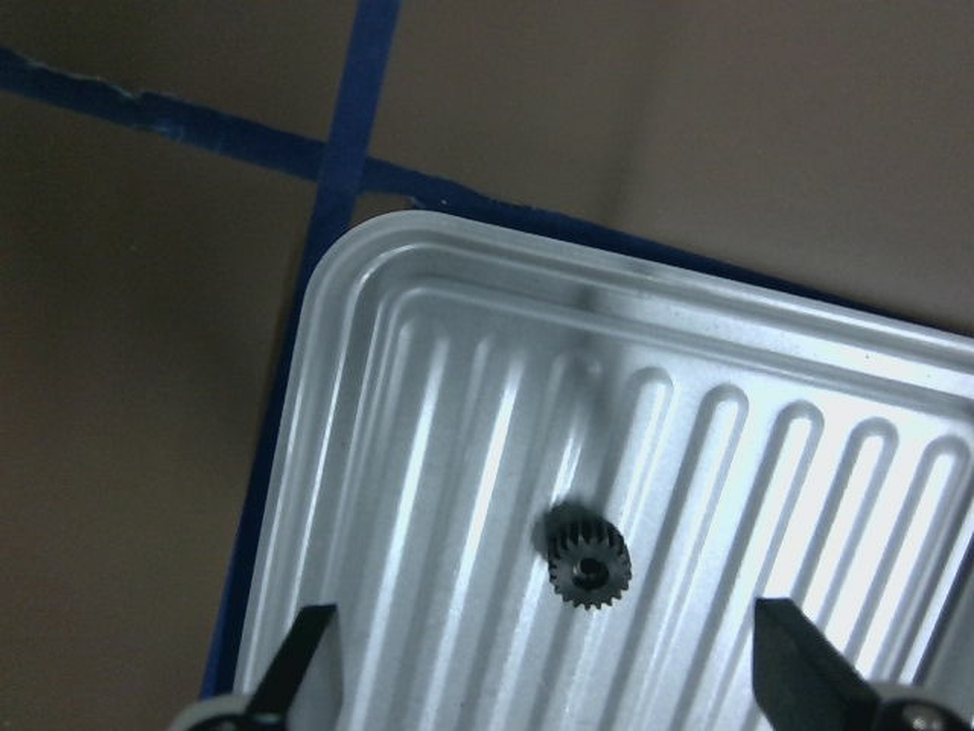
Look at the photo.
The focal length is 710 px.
Would a 0.39 inches slot accommodate the small black toothed bearing gear widthwise? -> No.
